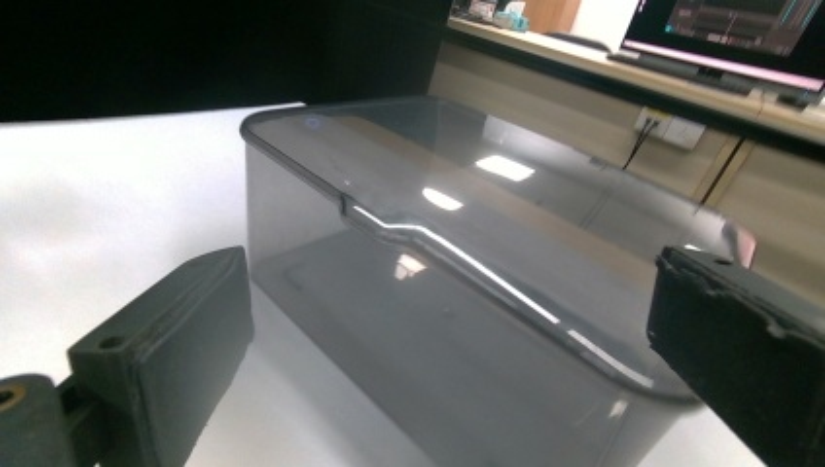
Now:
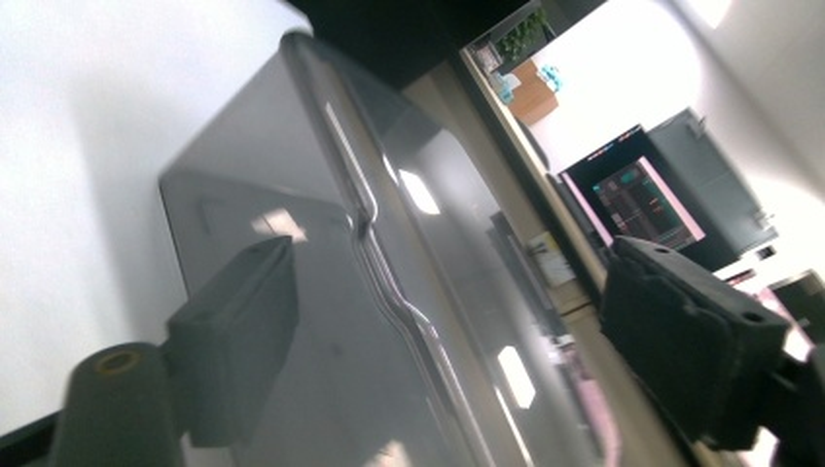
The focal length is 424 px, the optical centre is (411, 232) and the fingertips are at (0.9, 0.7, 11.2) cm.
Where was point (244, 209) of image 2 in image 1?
[321, 258]
